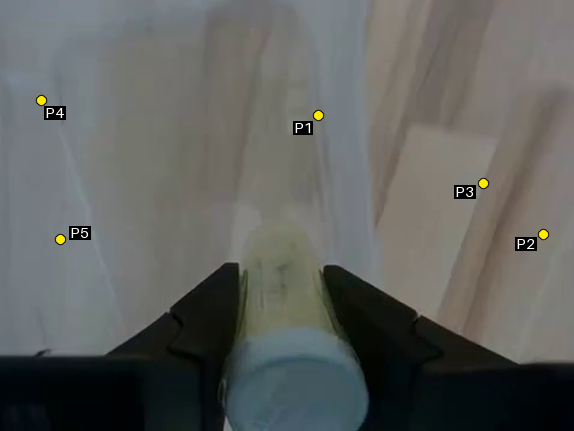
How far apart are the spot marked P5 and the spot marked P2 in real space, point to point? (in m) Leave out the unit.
0.227
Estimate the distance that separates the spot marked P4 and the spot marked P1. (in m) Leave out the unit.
0.119
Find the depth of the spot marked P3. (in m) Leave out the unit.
0.180
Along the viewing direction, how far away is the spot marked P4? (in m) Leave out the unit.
0.156
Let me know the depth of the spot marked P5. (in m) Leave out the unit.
0.175
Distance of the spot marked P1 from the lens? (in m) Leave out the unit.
0.166
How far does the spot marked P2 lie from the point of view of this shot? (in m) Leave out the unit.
0.189
